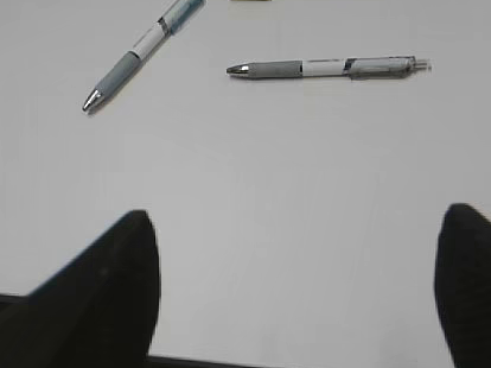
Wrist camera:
In which lateral direction, left or right, does the pen at x=186, y=5 sit relative to the gripper? -> Left.
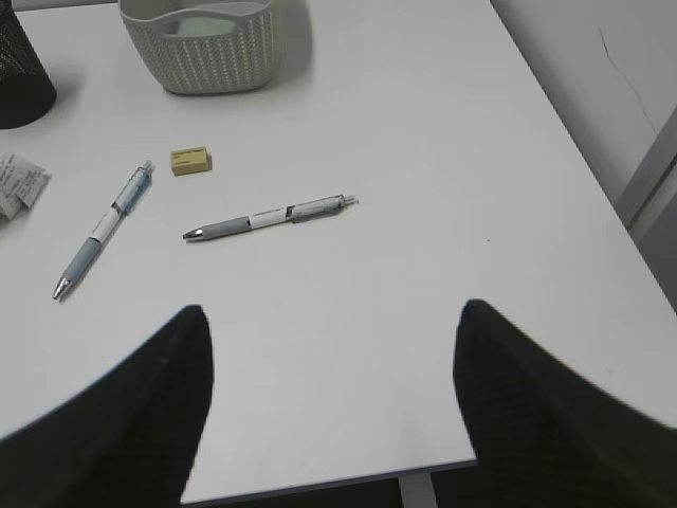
In which lateral direction, left or right, does the eraser sit relative to the gripper? -> Left.
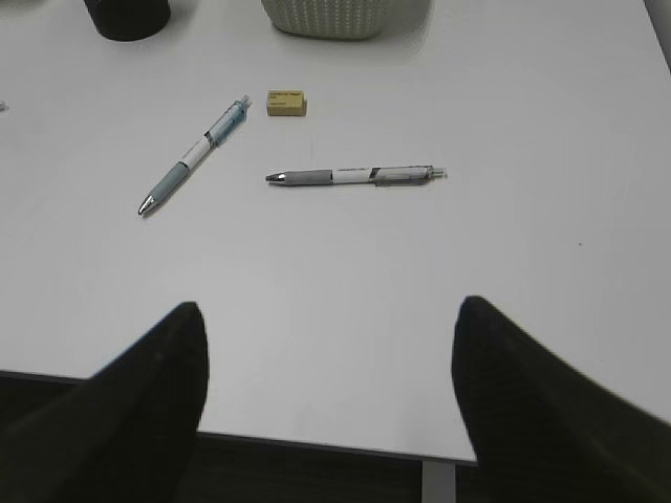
In which lateral direction, left or right, does the pen at x=234, y=115 sit relative to the gripper? -> Left.
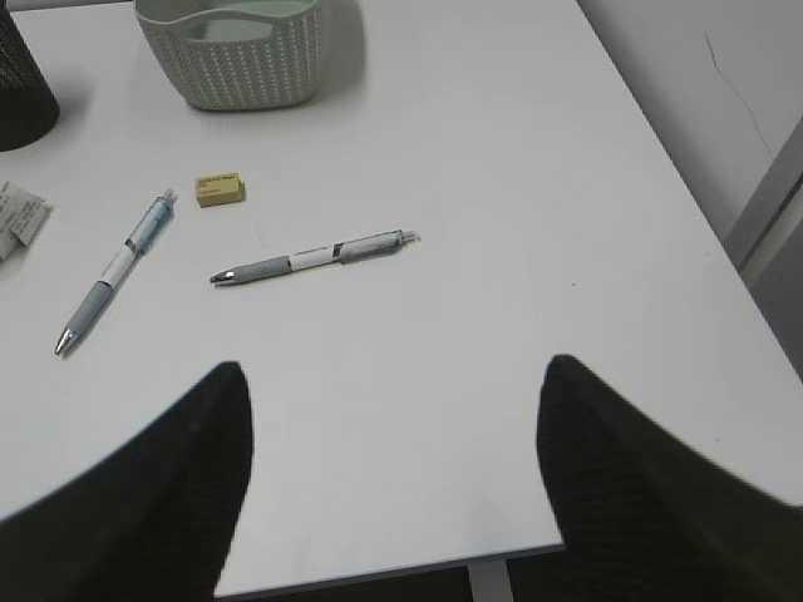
In which lateral direction, left or right, does the eraser sit relative to the gripper? -> Left.
